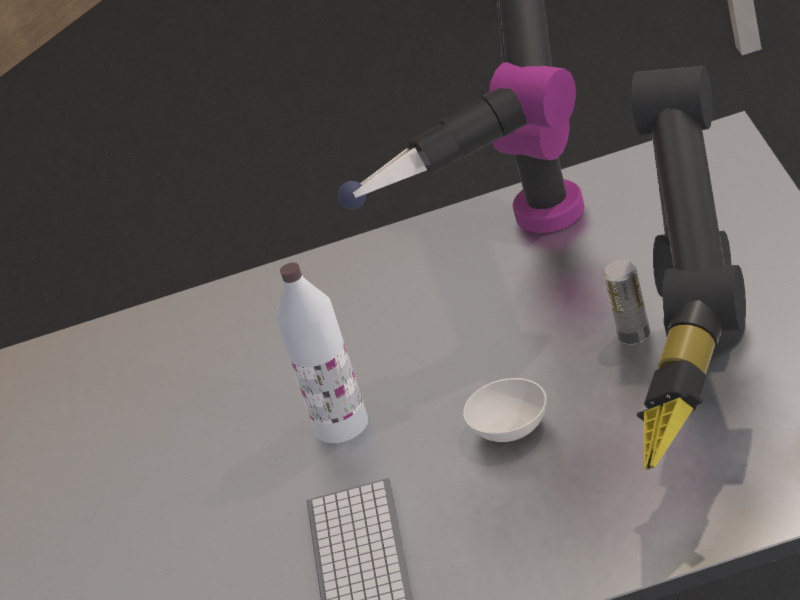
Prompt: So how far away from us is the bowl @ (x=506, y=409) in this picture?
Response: 3.51 m

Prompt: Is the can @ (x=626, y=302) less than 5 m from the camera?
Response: Yes

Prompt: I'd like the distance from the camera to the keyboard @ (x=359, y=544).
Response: 3.32 m

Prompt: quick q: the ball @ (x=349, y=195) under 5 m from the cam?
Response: Yes

